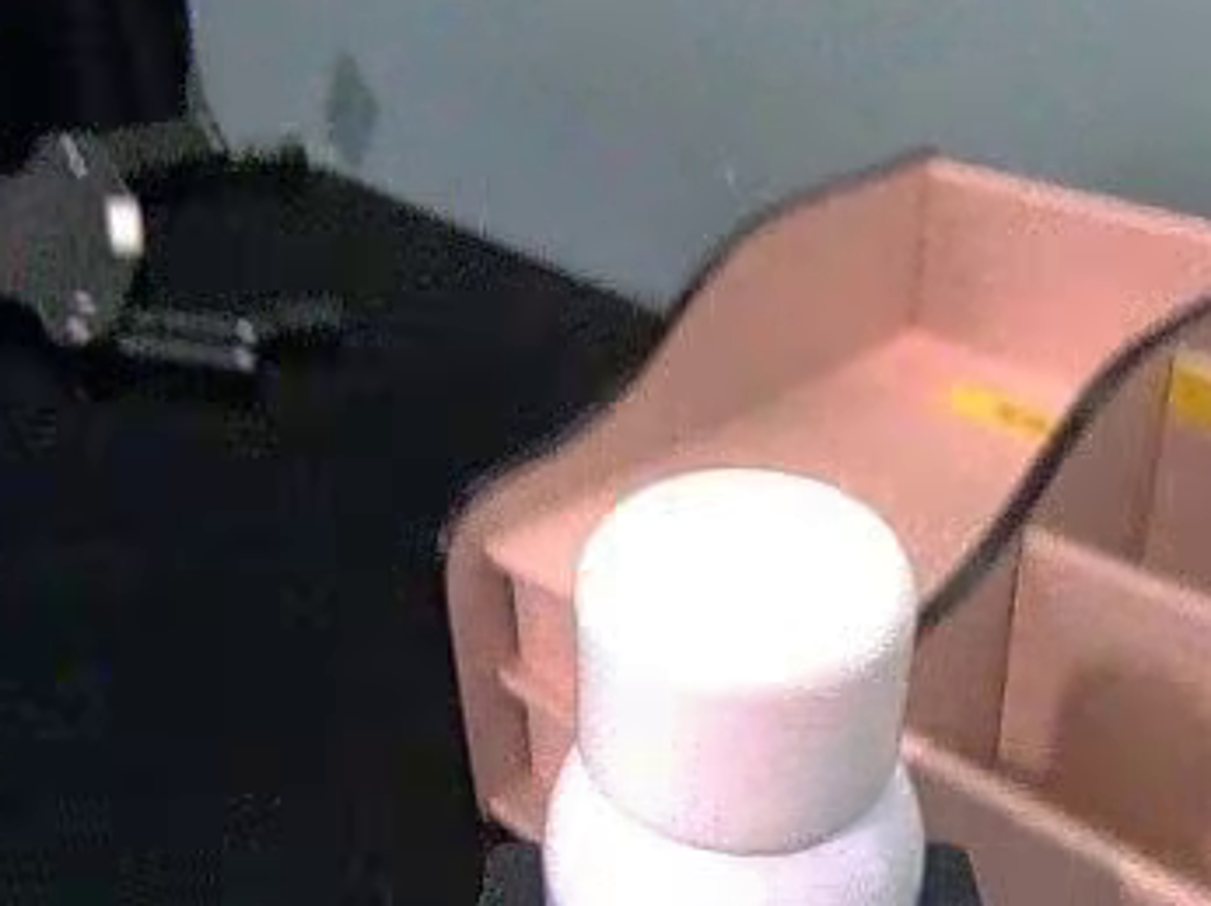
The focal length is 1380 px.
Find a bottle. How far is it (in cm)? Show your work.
Position in the image: (729, 851)
Edge pixels: (547, 835), (917, 824)
Span in pixels = √((917 - 547)² + (835 - 824)²) = 370 px
Actual span ≈ 3.7 cm
Distance = focal length × actual span / span in pixels = 1380 × 3.7 / 370 = 13.8 cm
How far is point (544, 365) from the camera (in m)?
0.621
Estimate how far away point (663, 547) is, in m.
0.129
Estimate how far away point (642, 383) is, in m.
0.352
